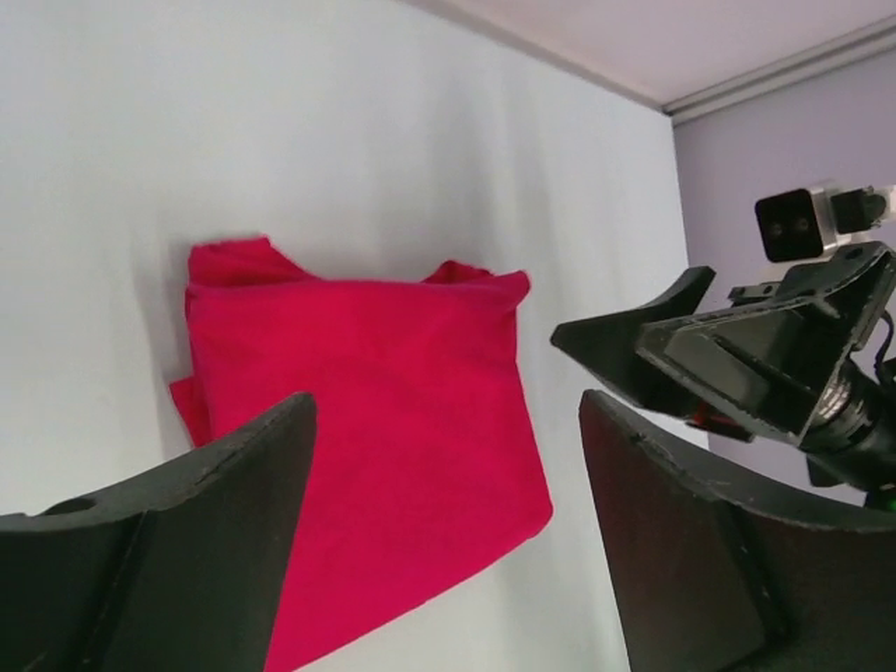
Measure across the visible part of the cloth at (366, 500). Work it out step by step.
Physical size ≈ 19.6 cm
Edges: (344, 280), (379, 625)
Size in pixels = sqrt((379 - 344)^2 + (625 - 280)^2) = 347 px
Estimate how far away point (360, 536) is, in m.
0.305
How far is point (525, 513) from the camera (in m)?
0.376
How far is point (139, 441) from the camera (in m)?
0.251
